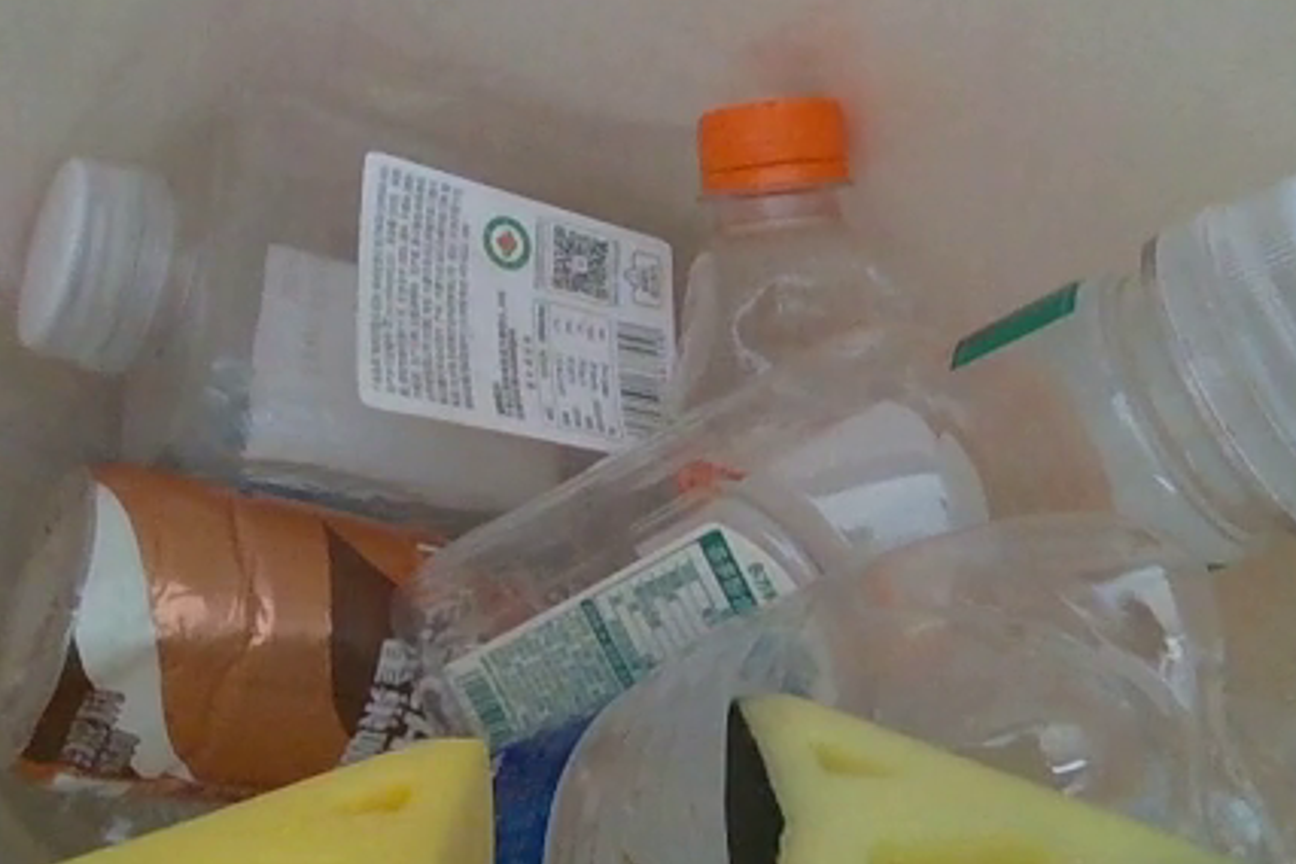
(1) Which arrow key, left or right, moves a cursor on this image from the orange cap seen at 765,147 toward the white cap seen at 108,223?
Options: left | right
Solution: left
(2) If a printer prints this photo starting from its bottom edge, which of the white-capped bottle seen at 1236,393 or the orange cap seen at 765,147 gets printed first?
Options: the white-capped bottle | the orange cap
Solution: the white-capped bottle
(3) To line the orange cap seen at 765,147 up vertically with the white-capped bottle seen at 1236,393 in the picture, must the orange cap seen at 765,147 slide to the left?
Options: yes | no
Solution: no
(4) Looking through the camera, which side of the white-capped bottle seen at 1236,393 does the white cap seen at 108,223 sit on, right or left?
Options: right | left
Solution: left
